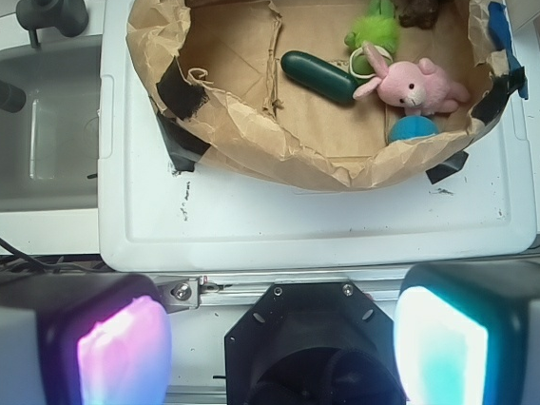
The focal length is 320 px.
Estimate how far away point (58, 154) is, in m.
0.37
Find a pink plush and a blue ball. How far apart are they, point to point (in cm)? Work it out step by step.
Pink plush: pixel (420, 87), depth ≈ 24.3 cm
Blue ball: pixel (410, 127), depth ≈ 25.0 cm
Difference in the image plane ≈ 3.1 cm
Depth difference = 25.0 - 24.3 = 0.7 cm
Straight-line distance = √(difference in the image plane² + depth difference²) = √(3.1² + 0.7²) = 3.2 cm
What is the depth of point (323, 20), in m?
0.30
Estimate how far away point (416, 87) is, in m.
0.24
